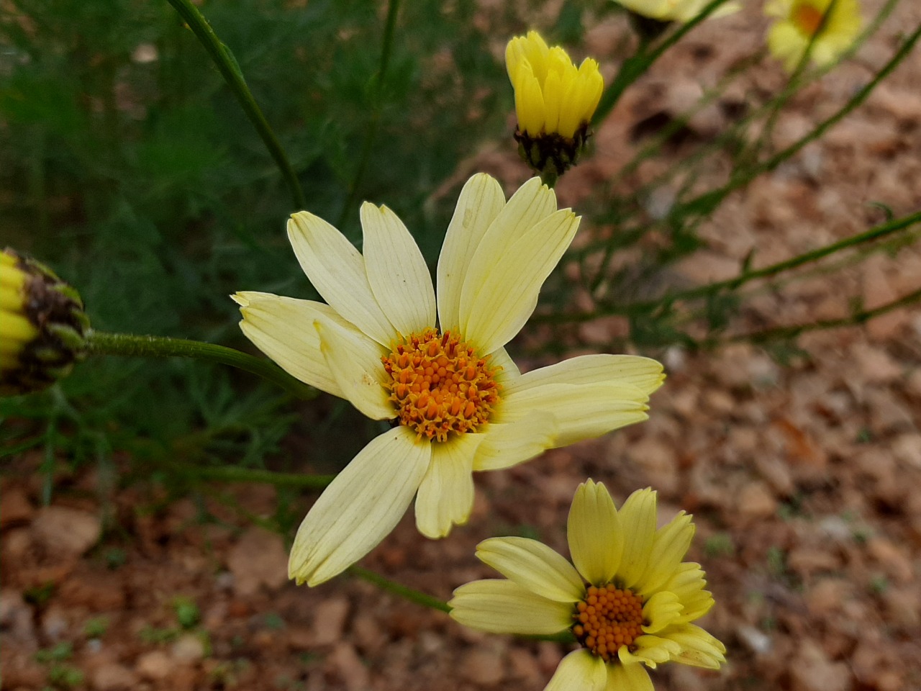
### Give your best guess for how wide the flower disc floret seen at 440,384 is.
0.011 m

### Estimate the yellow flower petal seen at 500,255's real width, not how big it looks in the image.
0.008 m

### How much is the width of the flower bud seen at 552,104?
0.010 m

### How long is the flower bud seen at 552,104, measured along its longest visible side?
0.017 m

